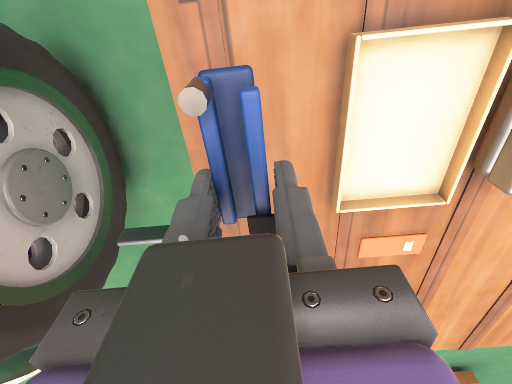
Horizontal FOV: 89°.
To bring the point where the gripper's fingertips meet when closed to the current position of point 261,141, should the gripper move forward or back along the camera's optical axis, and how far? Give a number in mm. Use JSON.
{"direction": "back", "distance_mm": 38}

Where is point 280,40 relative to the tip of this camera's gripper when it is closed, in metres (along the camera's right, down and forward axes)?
(0.026, -0.124, 0.061)

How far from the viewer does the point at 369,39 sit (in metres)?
0.201

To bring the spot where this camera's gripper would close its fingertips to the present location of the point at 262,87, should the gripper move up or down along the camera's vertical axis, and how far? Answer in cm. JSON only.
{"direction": "up", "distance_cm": 9.3}

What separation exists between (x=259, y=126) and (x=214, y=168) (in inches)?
1.43

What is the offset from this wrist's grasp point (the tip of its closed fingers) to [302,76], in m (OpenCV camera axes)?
(0.048, -0.101, 0.078)

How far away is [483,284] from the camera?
0.426 meters

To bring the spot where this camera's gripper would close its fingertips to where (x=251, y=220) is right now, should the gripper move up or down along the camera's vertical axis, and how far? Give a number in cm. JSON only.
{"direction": "down", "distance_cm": 2.0}

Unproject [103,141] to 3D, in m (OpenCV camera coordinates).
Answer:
(-0.233, -0.077, 0.394)

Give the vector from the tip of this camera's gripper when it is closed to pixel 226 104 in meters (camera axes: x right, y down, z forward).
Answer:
(-0.009, -0.038, -0.033)

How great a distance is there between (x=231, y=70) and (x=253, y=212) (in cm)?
8.3

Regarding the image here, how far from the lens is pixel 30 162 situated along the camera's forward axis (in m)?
0.271

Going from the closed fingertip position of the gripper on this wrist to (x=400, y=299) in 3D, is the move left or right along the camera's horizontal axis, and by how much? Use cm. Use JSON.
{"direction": "right", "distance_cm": 4.1}

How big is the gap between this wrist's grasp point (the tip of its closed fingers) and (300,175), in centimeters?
15.1

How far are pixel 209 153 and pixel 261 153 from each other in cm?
2.8

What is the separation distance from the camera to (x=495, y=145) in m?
0.257

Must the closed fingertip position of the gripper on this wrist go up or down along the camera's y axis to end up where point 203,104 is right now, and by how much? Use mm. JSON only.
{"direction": "up", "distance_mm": 31}

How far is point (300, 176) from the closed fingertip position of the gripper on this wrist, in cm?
15.2

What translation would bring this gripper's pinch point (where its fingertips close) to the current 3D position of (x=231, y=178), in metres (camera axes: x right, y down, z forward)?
(-0.009, -0.003, -0.009)

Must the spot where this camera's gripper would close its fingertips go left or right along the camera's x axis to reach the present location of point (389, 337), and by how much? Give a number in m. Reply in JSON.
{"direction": "right", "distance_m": 0.035}
